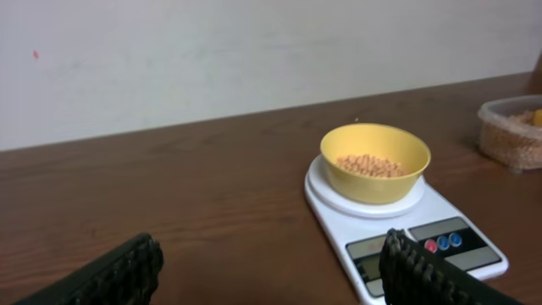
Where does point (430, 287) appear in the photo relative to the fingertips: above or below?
In the photo, point (430, 287) is below the fingertips.

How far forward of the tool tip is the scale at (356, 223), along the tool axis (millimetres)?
165 millimetres forward.

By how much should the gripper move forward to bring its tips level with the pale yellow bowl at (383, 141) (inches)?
10.3 inches from the fingertips.

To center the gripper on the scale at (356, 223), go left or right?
Going by the photo, right.

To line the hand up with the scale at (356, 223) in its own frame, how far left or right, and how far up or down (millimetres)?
It's 91 millimetres right and 128 millimetres down.

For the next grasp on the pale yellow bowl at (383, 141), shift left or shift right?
Right!

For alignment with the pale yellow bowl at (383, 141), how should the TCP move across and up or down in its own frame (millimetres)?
Go 144 millimetres right and 73 millimetres down.

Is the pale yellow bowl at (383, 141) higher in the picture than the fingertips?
Yes.

